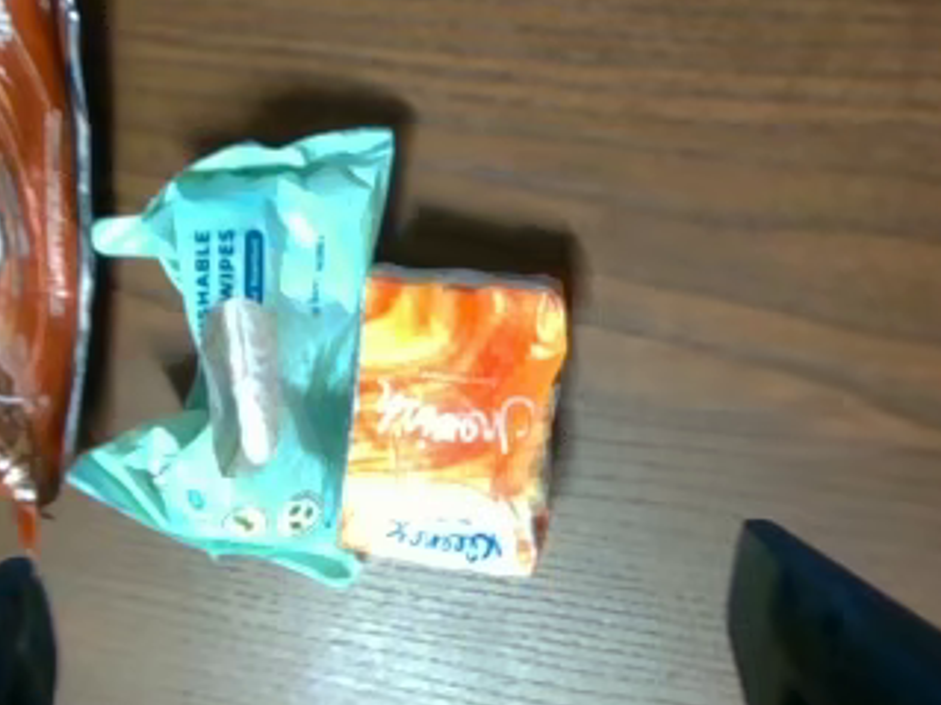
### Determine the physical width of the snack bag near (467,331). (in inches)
1.9 inches

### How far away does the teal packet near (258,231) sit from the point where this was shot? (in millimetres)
237 millimetres

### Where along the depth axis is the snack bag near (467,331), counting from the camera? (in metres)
0.233 metres

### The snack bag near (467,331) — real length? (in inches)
2.9 inches

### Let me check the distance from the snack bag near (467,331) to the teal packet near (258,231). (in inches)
2.2 inches

